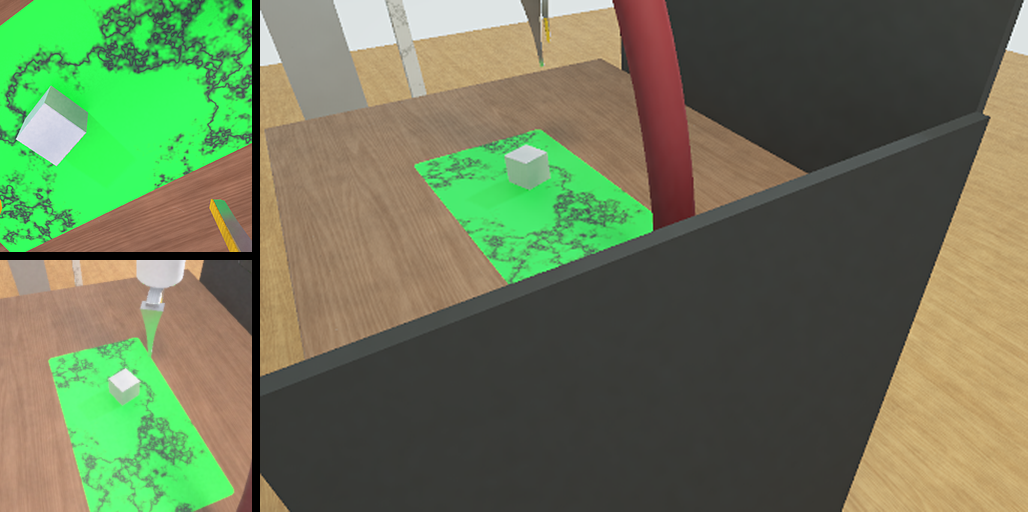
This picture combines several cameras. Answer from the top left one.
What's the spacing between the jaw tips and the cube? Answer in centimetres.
~20.3 centimeters.
